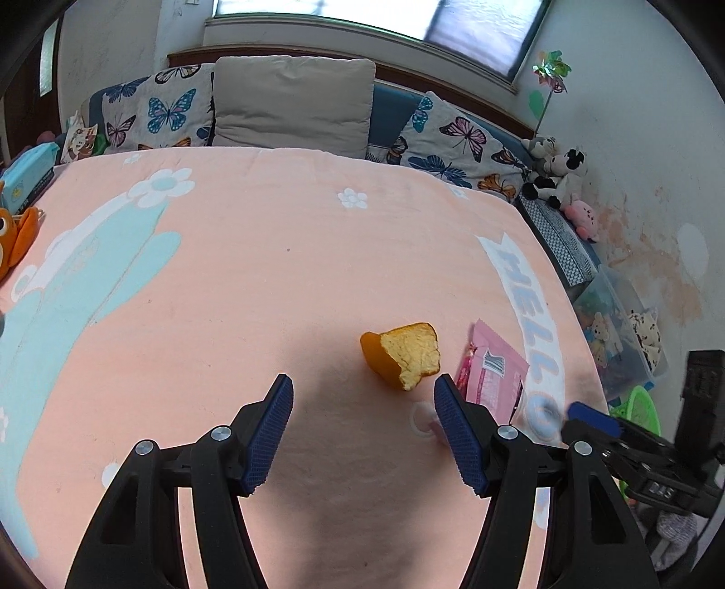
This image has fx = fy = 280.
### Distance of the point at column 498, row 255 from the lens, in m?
It's about 0.354 metres away.

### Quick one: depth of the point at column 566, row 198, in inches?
Approximately 35.9 inches.

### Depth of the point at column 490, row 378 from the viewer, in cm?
It's 19.8 centimetres away.

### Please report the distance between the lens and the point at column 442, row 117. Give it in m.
Its depth is about 0.846 metres.

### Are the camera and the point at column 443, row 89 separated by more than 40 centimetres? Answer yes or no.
yes

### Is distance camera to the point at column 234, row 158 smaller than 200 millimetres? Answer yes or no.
no

